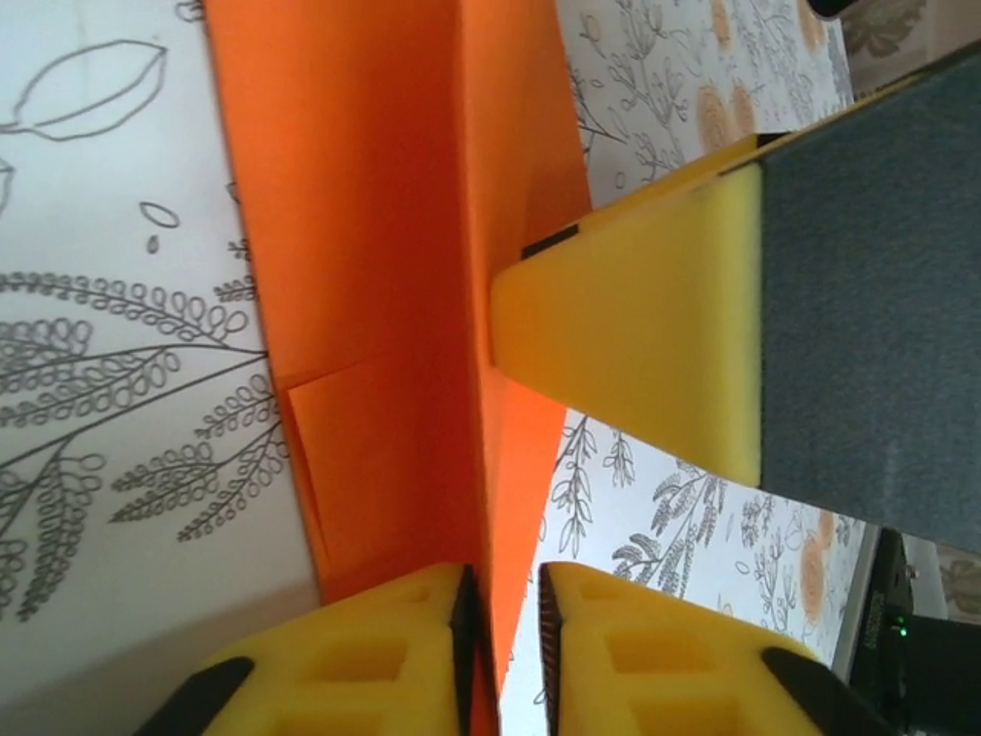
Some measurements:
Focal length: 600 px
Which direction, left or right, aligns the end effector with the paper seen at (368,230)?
left
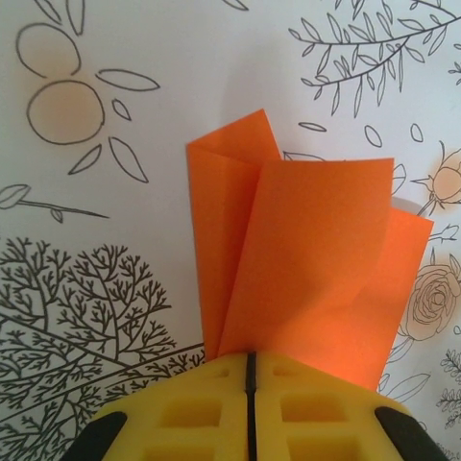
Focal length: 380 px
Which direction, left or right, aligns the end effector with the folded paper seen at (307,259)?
right
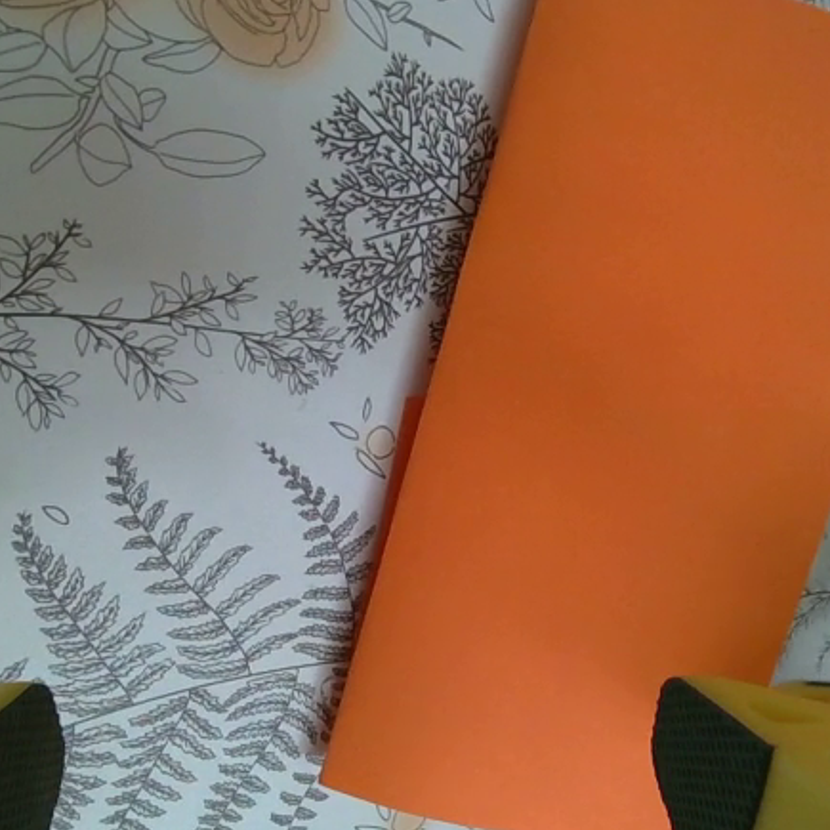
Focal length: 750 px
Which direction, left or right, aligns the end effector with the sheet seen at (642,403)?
right
